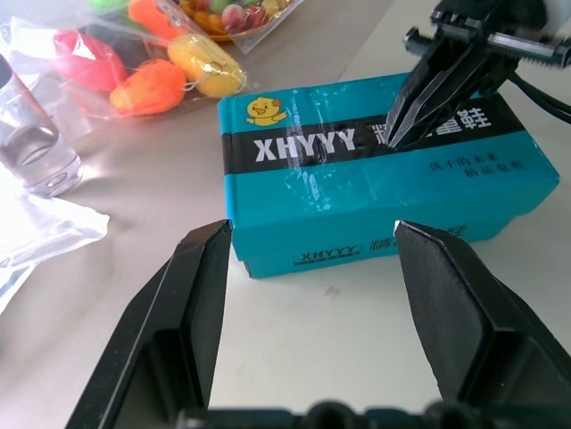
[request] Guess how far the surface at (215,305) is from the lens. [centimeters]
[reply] Its depth is about 7.9 cm.
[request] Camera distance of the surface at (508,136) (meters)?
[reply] Roughly 0.231 m from the viewpoint.
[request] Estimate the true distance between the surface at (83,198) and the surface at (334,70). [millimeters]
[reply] About 292 mm apart.
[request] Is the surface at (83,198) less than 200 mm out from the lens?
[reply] No.
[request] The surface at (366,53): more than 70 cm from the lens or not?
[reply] No.
